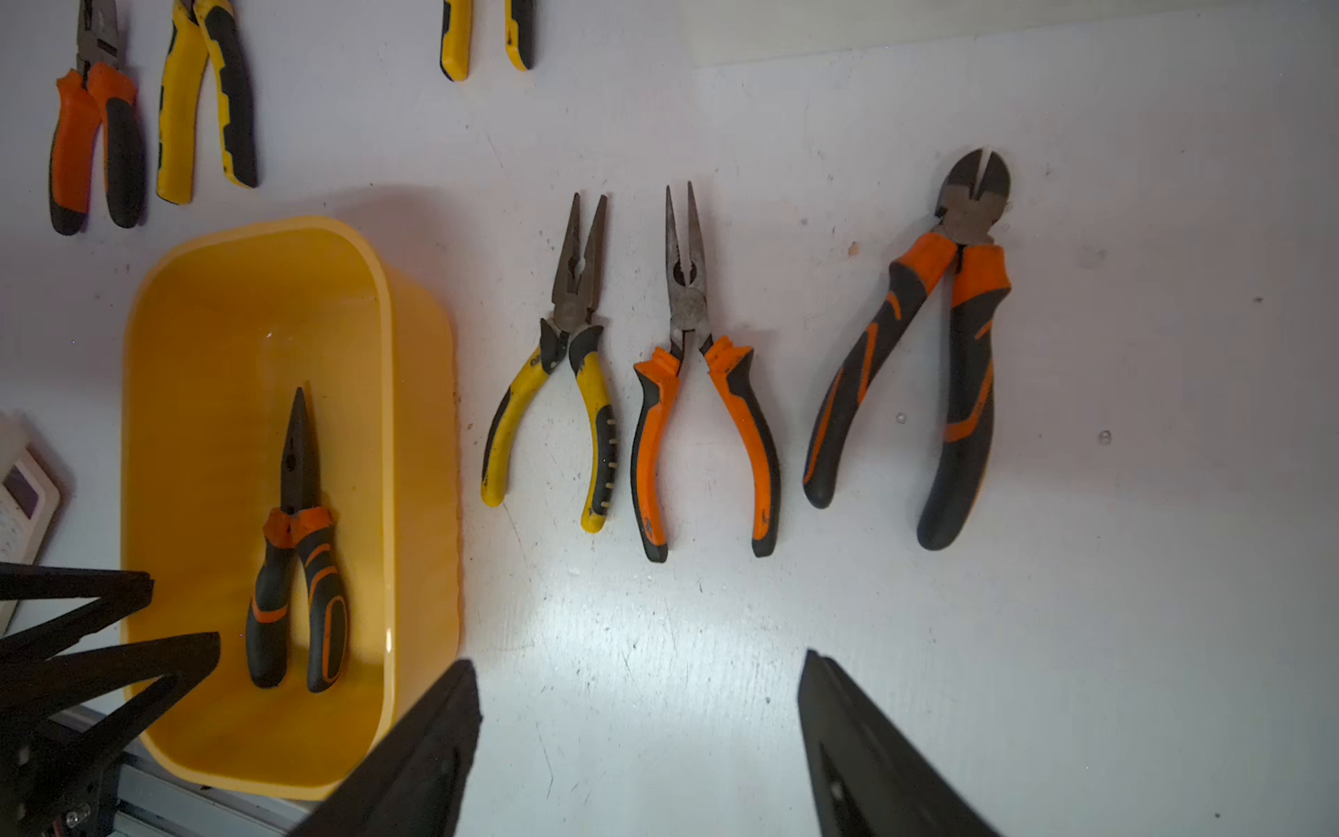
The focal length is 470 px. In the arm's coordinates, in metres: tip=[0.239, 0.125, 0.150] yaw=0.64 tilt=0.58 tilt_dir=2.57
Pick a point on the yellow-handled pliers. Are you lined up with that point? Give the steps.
Yellow-handled pliers: at (569, 335)
Spot straight below the gripper: (717, 550)
Error right in the image ≈ -0.077 m
Error up in the image ≈ 0.102 m
Image right, in the arm's axes = (cos(yaw), sin(yaw)) = (cos(0.64), sin(0.64)) = (0.802, 0.597)
Image up, in the arm's axes = (-sin(yaw), cos(yaw)) = (-0.597, 0.802)
Move = error right * image right + error up * image up = -0.077 * (0.802, 0.597) + 0.102 * (-0.597, 0.802) = (-0.123, 0.036) m
New position = tip + move = (0.239, 0.125) + (-0.123, 0.036) = (0.116, 0.161) m
Distance to move = sqrt((-0.123)^2 + 0.036^2) = 0.128 m
Lined up (within 0.02 m)? 0.128 >= 0.02, so no
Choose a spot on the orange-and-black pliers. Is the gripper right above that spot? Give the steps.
Orange-and-black pliers: at (955, 245)
Spot straight below the gripper: (717, 550)
Error right in the image ≈ 0.103 m
Error up in the image ≈ 0.129 m
Image right, in the arm's axes = (cos(yaw), sin(yaw)) = (cos(0.64), sin(0.64)) = (0.802, 0.597)
Image up, in the arm's axes = (-sin(yaw), cos(yaw)) = (-0.597, 0.802)
Move = error right * image right + error up * image up = 0.103 * (0.802, 0.597) + 0.129 * (-0.597, 0.802) = (0.006, 0.165) m
New position = tip + move = (0.239, 0.125) + (0.006, 0.165) = (0.245, 0.290) m
Distance to move = sqrt(0.006^2 + 0.165^2) = 0.165 m
Lined up (within 0.02 m)? 0.165 >= 0.02, so no
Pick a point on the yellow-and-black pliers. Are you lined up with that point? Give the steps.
Yellow-and-black pliers: at (518, 39)
Spot straight below the gripper: (717, 550)
Error right in the image ≈ -0.108 m
Error up in the image ≈ 0.257 m
Image right, in the arm's axes = (cos(yaw), sin(yaw)) = (cos(0.64), sin(0.64)) = (0.802, 0.597)
Image up, in the arm's axes = (-sin(yaw), cos(yaw)) = (-0.597, 0.802)
Move = error right * image right + error up * image up = -0.108 * (0.802, 0.597) + 0.257 * (-0.597, 0.802) = (-0.240, 0.142) m
New position = tip + move = (0.239, 0.125) + (-0.240, 0.142) = (-0.001, 0.267) m
Distance to move = sqrt((-0.240)^2 + 0.142^2) = 0.279 m
Lined up (within 0.02 m)? 0.279 >= 0.02, so no
